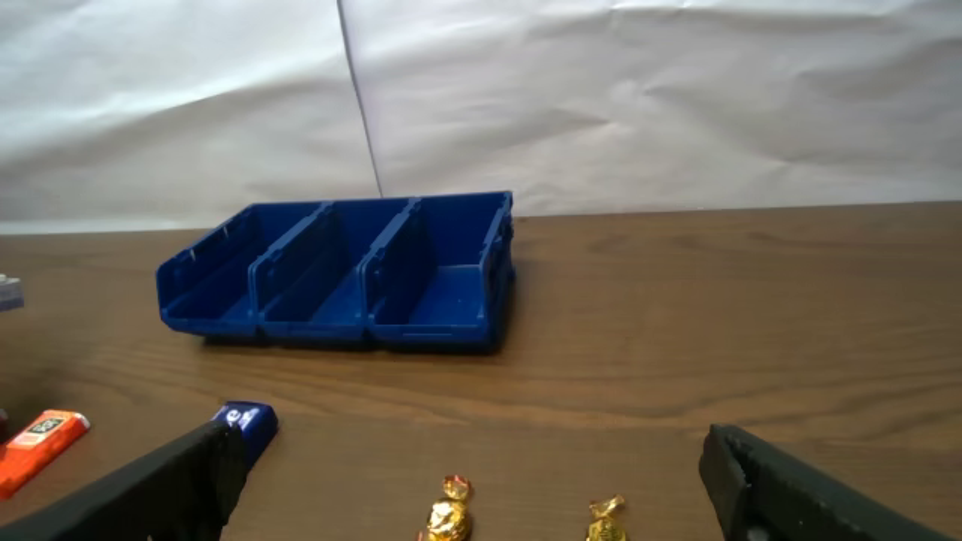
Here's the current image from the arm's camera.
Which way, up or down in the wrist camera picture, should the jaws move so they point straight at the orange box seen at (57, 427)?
down

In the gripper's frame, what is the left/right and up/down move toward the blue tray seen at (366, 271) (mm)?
left by 93 mm, down by 106 mm

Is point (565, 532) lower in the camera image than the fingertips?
yes

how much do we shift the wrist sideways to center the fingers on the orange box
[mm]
left by 312 mm

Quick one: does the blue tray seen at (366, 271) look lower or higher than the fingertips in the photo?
higher

